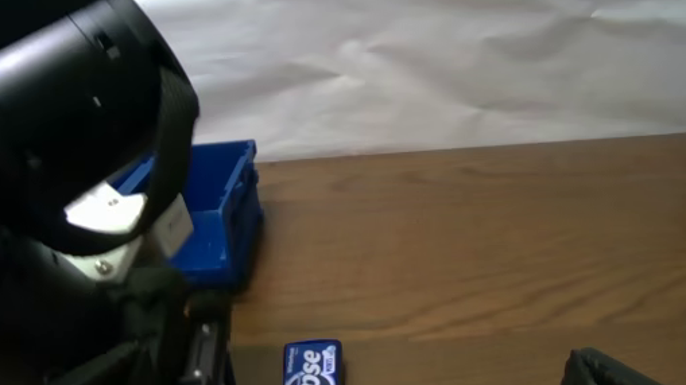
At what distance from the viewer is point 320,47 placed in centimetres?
54.7

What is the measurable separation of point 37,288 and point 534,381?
0.905ft

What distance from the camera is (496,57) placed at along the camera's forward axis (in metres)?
0.56

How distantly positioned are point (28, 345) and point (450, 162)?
512mm

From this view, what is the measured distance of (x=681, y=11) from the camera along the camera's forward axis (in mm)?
534

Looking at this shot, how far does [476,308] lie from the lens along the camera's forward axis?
34.1 centimetres

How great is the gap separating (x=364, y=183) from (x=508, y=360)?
0.30m

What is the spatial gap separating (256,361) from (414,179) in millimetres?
312

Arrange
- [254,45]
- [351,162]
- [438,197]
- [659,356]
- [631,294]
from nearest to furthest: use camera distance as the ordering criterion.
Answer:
[659,356] < [631,294] < [438,197] < [254,45] < [351,162]

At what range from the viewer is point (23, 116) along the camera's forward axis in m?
0.12

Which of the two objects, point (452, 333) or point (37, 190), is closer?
point (37, 190)

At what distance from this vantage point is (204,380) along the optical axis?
17.5 cm

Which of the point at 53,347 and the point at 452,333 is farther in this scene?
the point at 452,333

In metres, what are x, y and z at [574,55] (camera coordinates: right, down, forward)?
(0.299, -0.176, 0.561)

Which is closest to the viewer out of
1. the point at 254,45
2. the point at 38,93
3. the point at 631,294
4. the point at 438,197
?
the point at 38,93

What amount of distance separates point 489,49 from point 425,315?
37.2 cm

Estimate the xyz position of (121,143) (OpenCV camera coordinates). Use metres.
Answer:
(-0.063, -0.014, 0.130)

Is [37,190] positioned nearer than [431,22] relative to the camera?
Yes

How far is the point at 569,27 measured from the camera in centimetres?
54.2

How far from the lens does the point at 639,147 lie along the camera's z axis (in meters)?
0.59

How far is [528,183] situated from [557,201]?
47 millimetres

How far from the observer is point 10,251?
14.4 centimetres

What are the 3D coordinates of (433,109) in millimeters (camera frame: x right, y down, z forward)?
(122, -111, 593)
